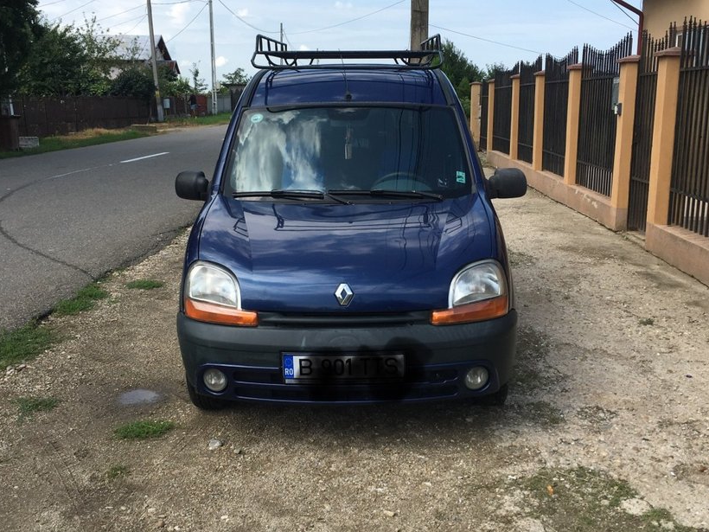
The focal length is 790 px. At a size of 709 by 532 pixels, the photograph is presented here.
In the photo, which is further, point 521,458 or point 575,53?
point 575,53

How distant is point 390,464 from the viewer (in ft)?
12.1

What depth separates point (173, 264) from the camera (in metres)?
7.93

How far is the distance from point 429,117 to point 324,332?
189 cm

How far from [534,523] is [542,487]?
1.00ft

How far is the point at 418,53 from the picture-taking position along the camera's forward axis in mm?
5813

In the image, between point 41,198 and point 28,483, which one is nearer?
point 28,483

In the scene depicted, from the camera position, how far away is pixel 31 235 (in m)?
9.06

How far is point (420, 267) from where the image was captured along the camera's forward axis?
3695 mm

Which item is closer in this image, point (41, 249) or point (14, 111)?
point (41, 249)

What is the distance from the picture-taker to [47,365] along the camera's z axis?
5017 mm

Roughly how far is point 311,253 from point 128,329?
100 inches

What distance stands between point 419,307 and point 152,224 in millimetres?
7081

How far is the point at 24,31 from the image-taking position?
24262 millimetres

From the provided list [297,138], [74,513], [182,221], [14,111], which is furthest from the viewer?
[14,111]

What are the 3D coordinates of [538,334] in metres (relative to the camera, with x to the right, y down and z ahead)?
(1.30, 0.48, 5.57)

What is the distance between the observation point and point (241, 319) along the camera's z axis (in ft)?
12.0

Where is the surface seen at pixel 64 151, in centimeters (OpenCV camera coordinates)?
(-888, -349, 2425)

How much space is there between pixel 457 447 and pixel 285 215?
148cm

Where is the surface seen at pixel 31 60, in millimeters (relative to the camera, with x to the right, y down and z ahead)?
(-10615, -6765, 26048)

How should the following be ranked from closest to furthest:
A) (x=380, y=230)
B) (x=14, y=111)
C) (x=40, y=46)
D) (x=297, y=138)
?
(x=380, y=230), (x=297, y=138), (x=14, y=111), (x=40, y=46)

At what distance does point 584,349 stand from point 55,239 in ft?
20.1

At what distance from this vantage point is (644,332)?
221 inches
